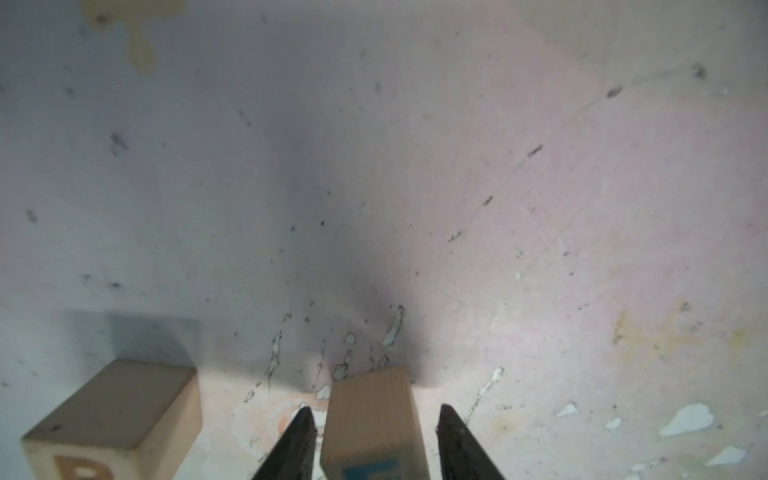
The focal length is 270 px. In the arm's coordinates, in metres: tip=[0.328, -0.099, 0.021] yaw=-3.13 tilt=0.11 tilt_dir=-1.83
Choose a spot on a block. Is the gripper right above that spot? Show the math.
Block: at (372, 439)
Going straight down, the gripper lands at: (375, 409)
Error right in the image ≈ -0.001 m
Error up in the image ≈ 0.008 m, after correcting for the viewing angle (in raw pixels, the point is below the landing spot)
Image right, in the arm's axes = (cos(yaw), sin(yaw)) = (cos(-3.13), sin(-3.13)) = (-1.000, -0.012)
Image up, in the arm's axes = (-sin(yaw), cos(yaw)) = (0.012, -1.000)
Move = error right · image right + error up · image up = -0.001 · (-1.000, -0.012) + 0.008 · (0.012, -1.000) = (0.001, -0.008) m
Goal = tip + move = (0.328, -0.099) + (0.001, -0.008) = (0.329, -0.107) m
Distance to move = √(0.001² + (-0.008)²) = 0.008 m
Lined up (within 0.02 m)? 0.008 < 0.02, so yes
